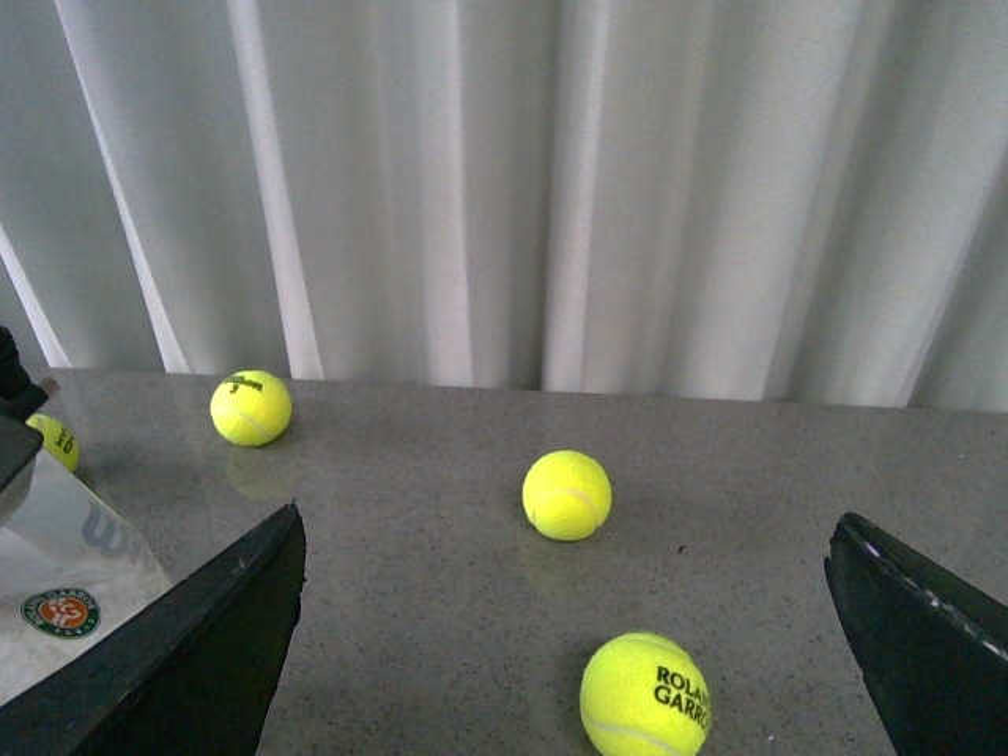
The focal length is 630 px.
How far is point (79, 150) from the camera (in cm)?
58.9
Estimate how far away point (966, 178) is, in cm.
54.5
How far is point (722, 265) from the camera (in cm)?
61.6
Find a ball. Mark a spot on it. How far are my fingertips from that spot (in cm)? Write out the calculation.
Where the fingertips would meet: pixel (553, 526), depth ≈ 10.0 cm
Ball: pixel (646, 700), depth ≈ 30.4 cm
Ahead = object depth − fingertip depth = 30.4 − 10.0 = 20.4 cm
Right of the fingertips ≈ 6.1 cm
Down from the fingertips ≈ 13.1 cm
Total distance = √(ahead² + right² + down²) = √(20.4² + 6.1² + 13.1²) = 25.0 cm
